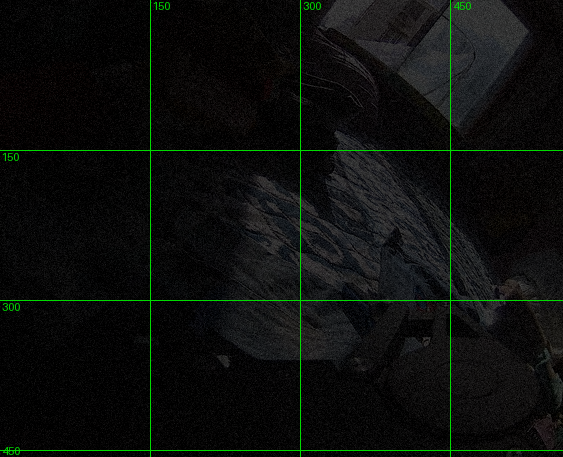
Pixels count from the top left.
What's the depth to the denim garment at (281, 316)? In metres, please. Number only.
0.243
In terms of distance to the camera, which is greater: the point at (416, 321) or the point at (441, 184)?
point at (441, 184)
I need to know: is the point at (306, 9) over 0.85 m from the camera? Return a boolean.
true
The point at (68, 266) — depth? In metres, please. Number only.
0.155
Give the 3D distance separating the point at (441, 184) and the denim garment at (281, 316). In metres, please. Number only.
1.832
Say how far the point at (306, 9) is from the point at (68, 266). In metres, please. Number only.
1.984
